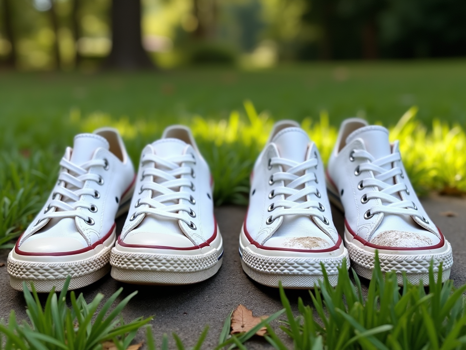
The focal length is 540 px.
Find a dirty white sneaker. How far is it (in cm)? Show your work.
Location: (290, 214)
Opposite edges: (286, 120), (292, 287)
Span in pixels = √((292 - 286)² + (287 - 120)²) = 167 px
True span ≈ 17.0 cm
Distance = focal length · true span / span in pixels = 540 · 17.0 / 167 = 55.0 cm
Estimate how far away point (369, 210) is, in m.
0.562
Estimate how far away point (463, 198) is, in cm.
78.1
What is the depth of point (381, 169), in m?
0.592
